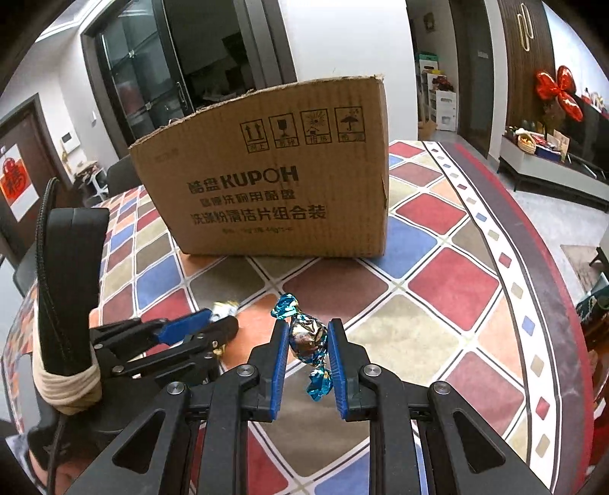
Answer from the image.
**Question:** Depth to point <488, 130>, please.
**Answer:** 163.5 cm

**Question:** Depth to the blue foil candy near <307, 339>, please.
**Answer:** 11.5 cm

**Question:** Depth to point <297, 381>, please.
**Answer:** 14.7 cm

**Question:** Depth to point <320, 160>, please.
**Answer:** 14.5 cm

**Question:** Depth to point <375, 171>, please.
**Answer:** 14.2 cm

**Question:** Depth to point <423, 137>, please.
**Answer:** 133.9 cm

